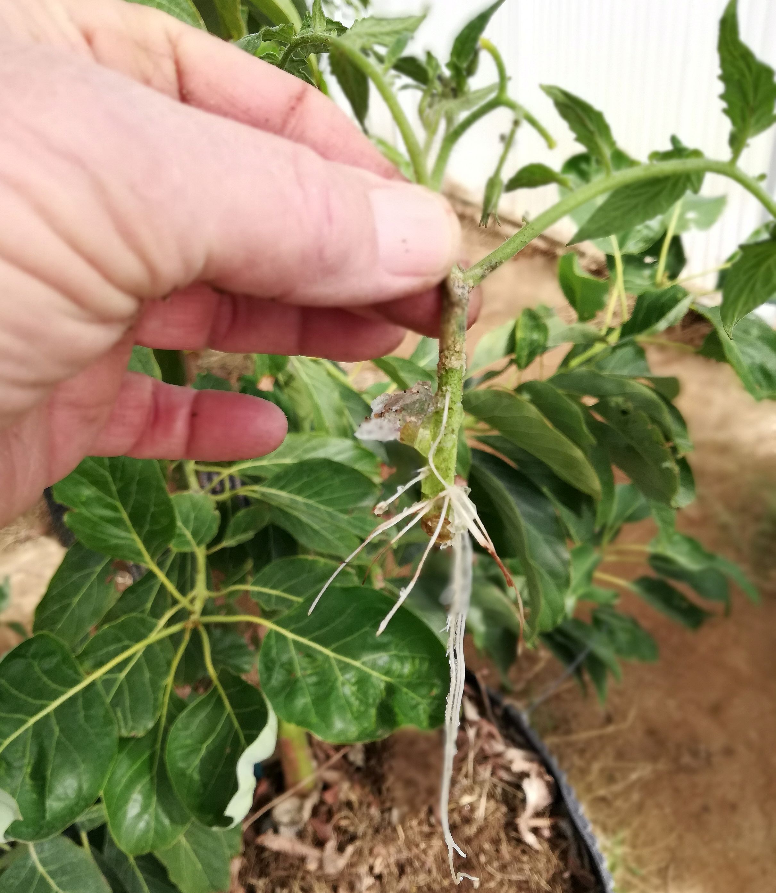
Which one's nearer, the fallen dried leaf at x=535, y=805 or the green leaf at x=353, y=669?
The green leaf.

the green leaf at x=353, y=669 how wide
Roughly 6.1 cm.

